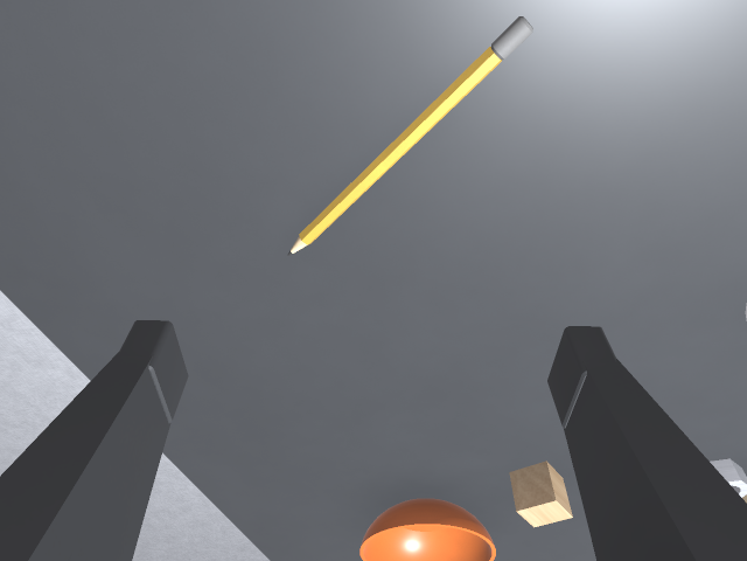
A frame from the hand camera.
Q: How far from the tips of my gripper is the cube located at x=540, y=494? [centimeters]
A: 31.2 centimetres
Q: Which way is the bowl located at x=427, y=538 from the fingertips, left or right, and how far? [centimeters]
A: right: 4.9 centimetres
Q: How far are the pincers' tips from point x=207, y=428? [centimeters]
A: 29.2 centimetres
